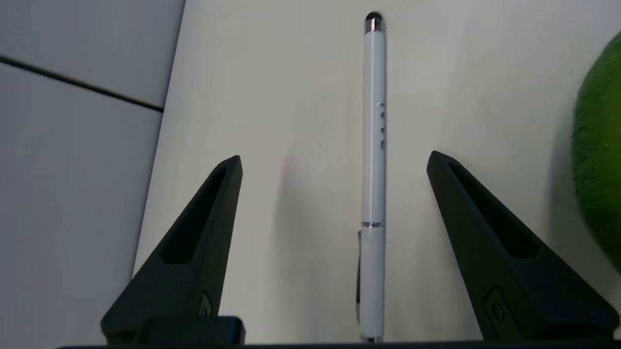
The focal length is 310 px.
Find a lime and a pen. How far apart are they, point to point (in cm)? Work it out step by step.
Lime: at (599, 160), depth: about 6.9 cm
Pen: at (373, 160), depth: about 13.7 cm
Gap across the image: about 3.8 cm
Depth gap = 13.7 - 6.9 = 6.8 cm
Distance = sqrt(gap across the image^2 + depth gap^2) = sqrt(3.8^2 + 6.8^2) = 7.8 cm
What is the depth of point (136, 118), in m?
0.186
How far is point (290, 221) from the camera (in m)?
0.153
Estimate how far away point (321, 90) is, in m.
0.151
